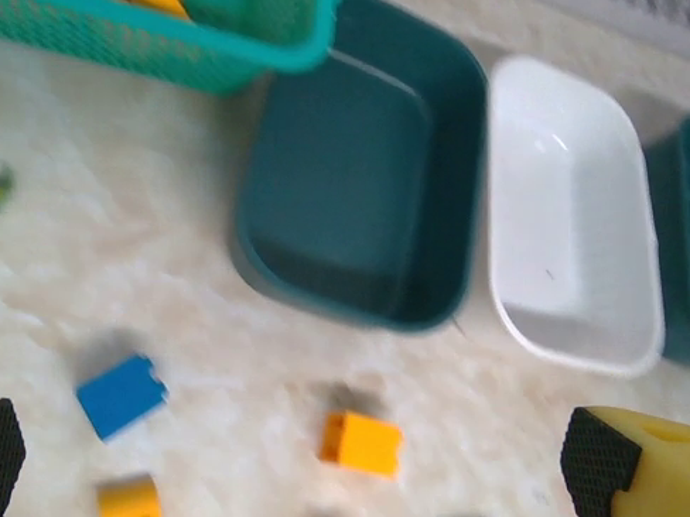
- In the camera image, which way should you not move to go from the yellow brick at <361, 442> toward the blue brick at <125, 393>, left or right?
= right
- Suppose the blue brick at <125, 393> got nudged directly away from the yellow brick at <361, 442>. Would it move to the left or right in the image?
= left
